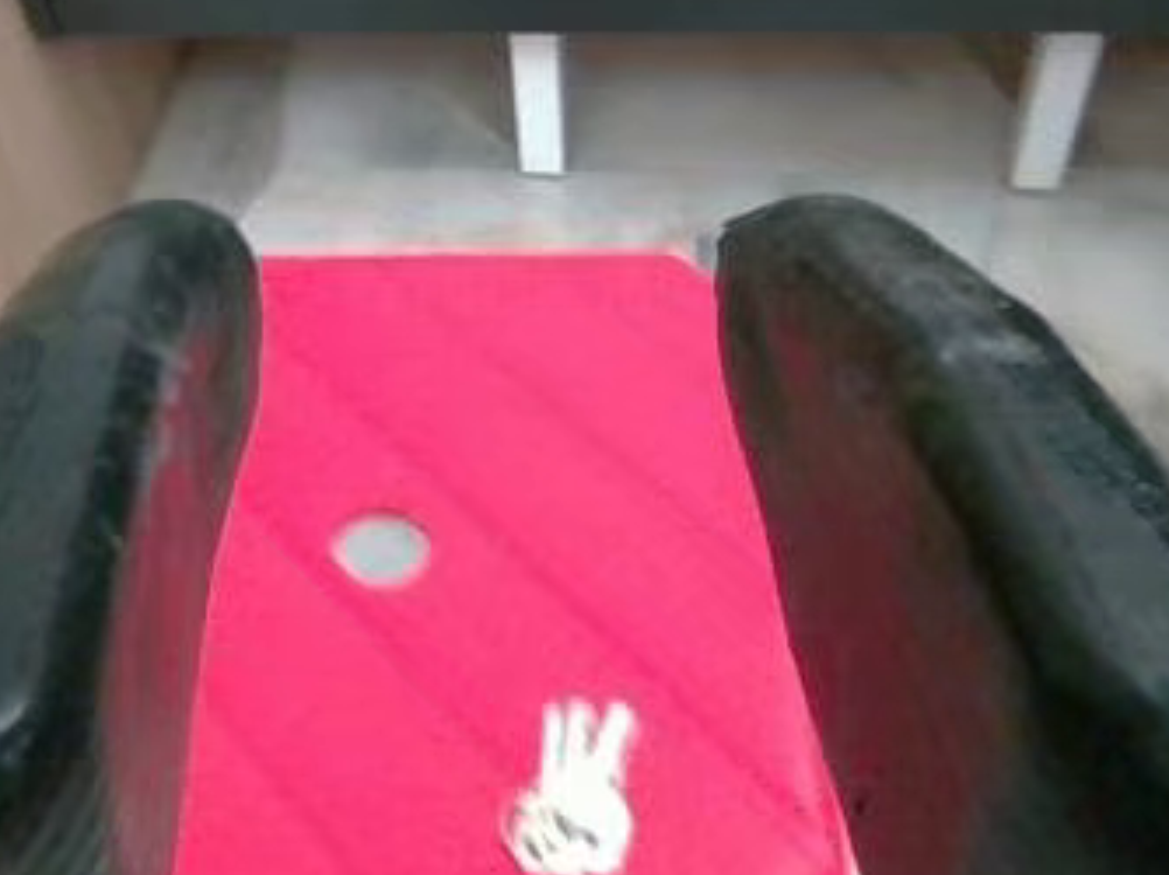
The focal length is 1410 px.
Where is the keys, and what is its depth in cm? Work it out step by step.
Position in the image: (572, 792)
Edge pixels: (524, 791), (626, 794)
Size in pixels = √((626 - 524)² + (794 - 791)²) = 102 px
Actual size ≈ 2.7 cm
Distance from the camera = focal length · actual size / size in pixels = 1410 · 2.7 / 102 = 37.3 cm
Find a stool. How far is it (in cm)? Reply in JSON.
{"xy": [435, 379], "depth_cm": 48.9}
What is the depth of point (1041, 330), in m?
0.072
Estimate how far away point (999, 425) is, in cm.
6.5
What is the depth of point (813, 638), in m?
0.085
